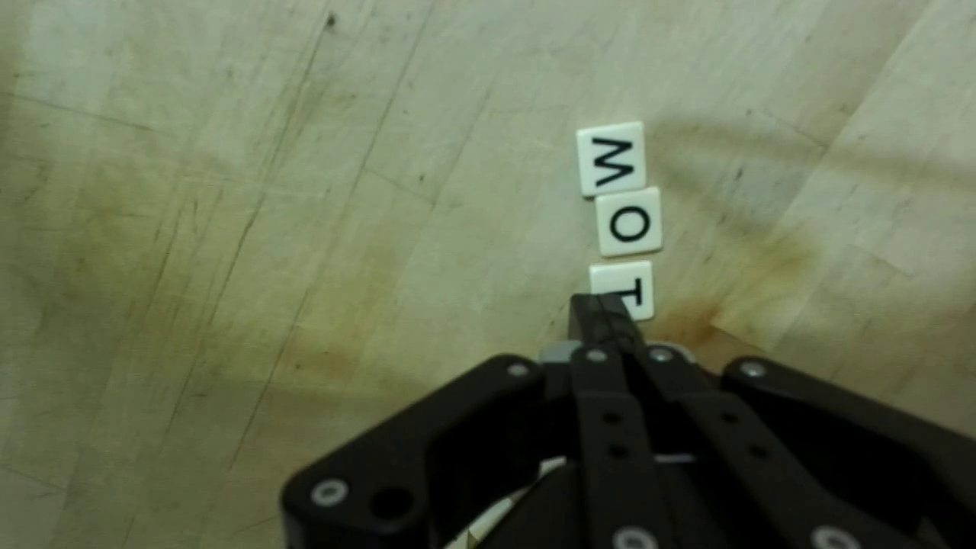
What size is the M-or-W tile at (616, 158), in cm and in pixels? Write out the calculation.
Actual size ≈ 1.9 cm
Edge pixels: (577, 163), (645, 156)
Size in the image = sqrt((645 - 577)^2 + (163 - 156)^2) = 68 px
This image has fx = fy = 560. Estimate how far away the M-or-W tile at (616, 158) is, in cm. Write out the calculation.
Distance from the camera = focal length * actual size / size in the image = 560 * 1.9 / 68 = 15.6 cm
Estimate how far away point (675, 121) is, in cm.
15.8
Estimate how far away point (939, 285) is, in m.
0.173
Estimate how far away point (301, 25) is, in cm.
14.9
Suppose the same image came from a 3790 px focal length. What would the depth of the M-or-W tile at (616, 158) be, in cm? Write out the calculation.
Distance from the camera = focal length * actual size / size in the image = 3790 * 1.9 / 68 = 105.9 cm
